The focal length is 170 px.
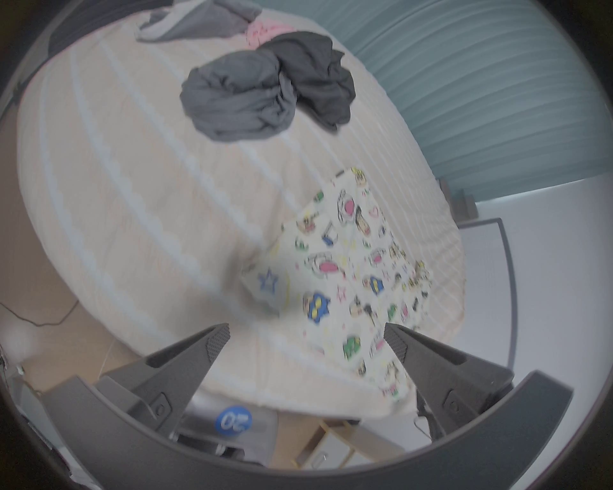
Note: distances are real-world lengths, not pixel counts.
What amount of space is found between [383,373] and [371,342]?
10.6cm

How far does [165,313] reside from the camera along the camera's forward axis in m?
0.128

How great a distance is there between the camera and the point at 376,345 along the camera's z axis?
29.1cm

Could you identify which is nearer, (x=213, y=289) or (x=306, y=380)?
(x=213, y=289)

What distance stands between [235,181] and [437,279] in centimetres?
80.7

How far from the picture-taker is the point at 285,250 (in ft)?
0.640

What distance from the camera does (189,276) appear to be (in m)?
0.147

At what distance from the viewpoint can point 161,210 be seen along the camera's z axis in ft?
0.450

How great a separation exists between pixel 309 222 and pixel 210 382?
0.234 meters

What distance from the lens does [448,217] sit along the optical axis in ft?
2.763

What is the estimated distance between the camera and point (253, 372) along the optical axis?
170 mm

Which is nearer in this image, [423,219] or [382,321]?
[382,321]

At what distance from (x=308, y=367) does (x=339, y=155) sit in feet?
1.276

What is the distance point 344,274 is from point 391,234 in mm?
209

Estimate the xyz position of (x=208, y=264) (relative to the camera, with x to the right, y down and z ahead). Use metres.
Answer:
(-0.103, 0.021, 0.161)

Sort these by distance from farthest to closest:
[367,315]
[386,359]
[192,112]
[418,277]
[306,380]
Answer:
1. [418,277]
2. [386,359]
3. [367,315]
4. [306,380]
5. [192,112]

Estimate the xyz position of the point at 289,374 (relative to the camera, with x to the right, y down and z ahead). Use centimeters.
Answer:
(-2.2, 18.2, 19.5)

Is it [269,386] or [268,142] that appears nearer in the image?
[269,386]

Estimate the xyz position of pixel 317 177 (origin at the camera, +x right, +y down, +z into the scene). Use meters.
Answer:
(0.021, -0.116, 0.270)

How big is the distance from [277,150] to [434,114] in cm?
151.2

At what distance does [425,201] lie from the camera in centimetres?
66.6

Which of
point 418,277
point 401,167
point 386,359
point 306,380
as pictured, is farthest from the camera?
point 401,167

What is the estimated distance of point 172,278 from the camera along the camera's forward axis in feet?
0.450
